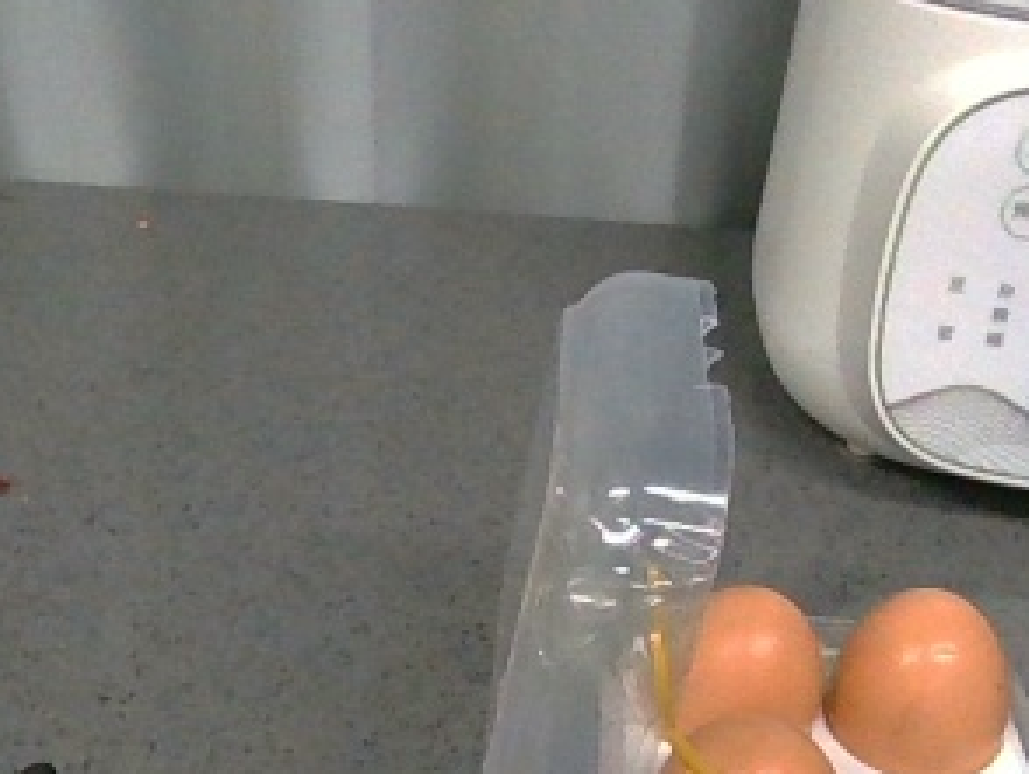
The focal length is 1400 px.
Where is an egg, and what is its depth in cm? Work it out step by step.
Pixel: (918, 695)
Endpoints: (840, 656), (1010, 712)
Size in the image = √((1010 − 840)² + (712 − 656)²) = 179 px
True size ≈ 4.0 cm
Distance from the camera = focal length × true size ÷ size in the image = 1400 × 4.0 ÷ 179 = 31.3 cm
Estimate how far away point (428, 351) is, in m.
0.579
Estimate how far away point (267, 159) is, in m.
0.710
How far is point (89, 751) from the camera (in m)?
0.359
